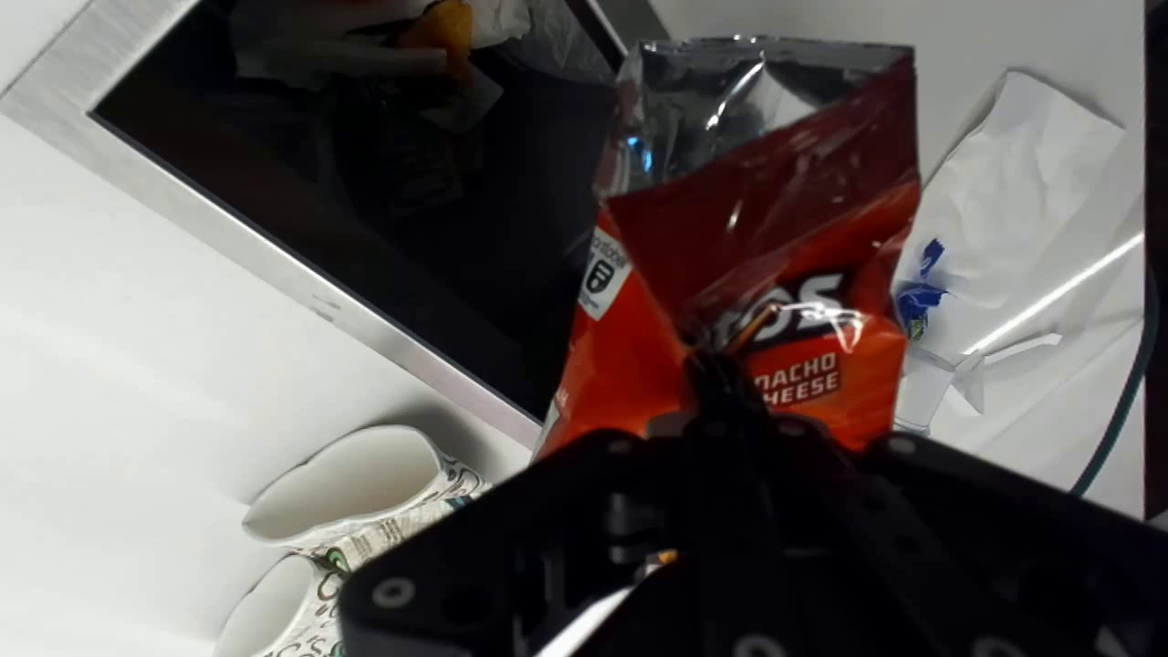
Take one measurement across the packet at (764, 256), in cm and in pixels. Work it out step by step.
Physical size ≈ 6.8 cm
Endpoints: (593, 240), (893, 269)
Size in pixels = √((893 − 593)² + (269 − 240)²) = 301 px
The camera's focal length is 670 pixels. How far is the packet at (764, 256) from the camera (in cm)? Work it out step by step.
Depth = focal length × physical size ÷ size in pixels = 670 × 6.8 ÷ 301 = 15.1 cm
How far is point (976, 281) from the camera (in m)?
0.422
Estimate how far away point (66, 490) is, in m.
0.313
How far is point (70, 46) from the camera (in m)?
0.206
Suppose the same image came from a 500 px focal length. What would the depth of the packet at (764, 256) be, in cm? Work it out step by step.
Depth = focal length × physical size ÷ size in pixels = 500 × 6.8 ÷ 301 = 11.3 cm
